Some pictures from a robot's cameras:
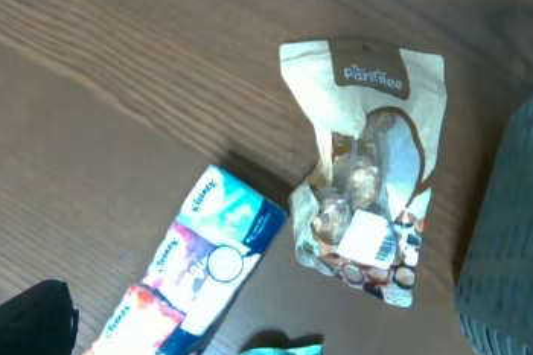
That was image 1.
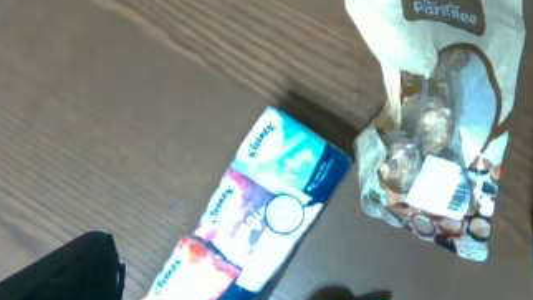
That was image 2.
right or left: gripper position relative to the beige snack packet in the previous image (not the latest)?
Left
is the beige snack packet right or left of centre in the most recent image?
Right
